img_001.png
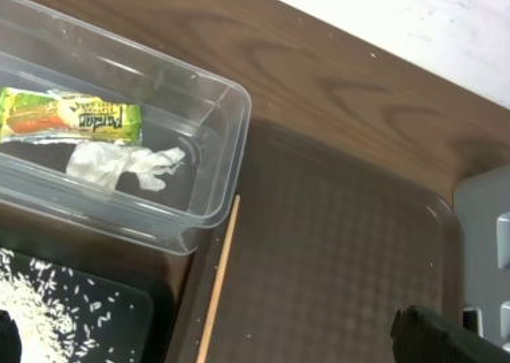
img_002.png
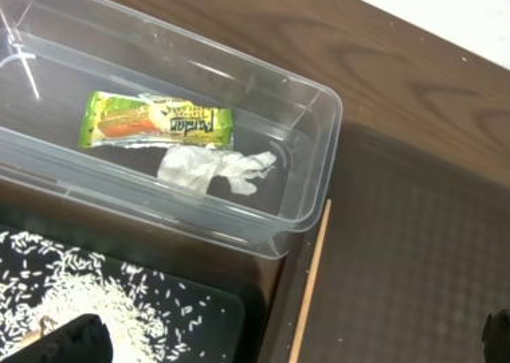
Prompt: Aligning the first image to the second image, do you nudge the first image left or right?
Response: Right

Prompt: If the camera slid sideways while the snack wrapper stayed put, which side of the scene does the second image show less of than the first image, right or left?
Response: Right

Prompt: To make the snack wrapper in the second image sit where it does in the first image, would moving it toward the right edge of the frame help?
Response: No

